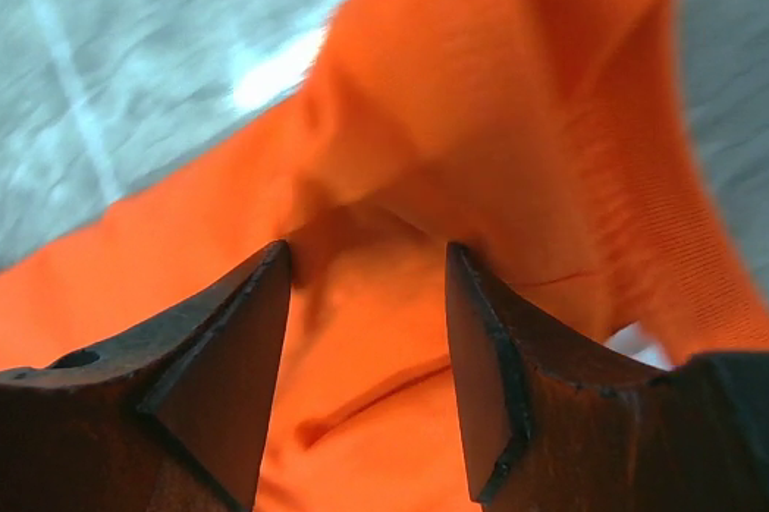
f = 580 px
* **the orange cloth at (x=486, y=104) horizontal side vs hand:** right
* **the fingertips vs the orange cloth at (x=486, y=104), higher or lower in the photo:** lower
